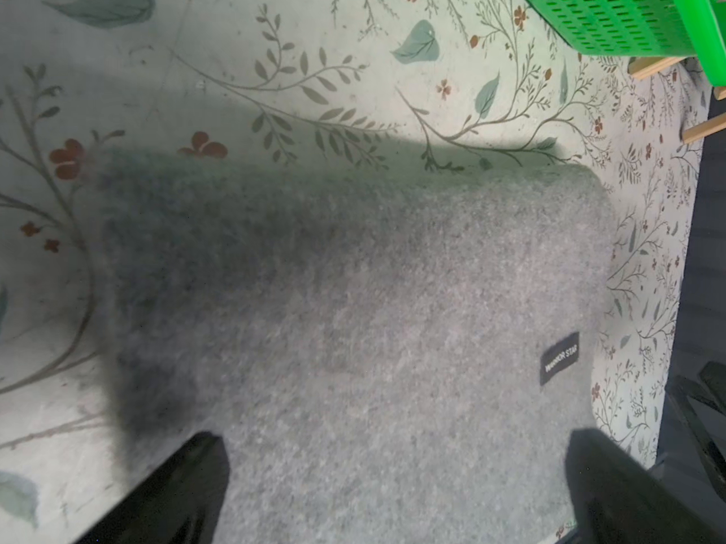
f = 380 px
(1) Give the distance from the end effector fingertips to the grey cloth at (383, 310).
[1] 6cm
[2] 3cm
Solution: [1] 6cm
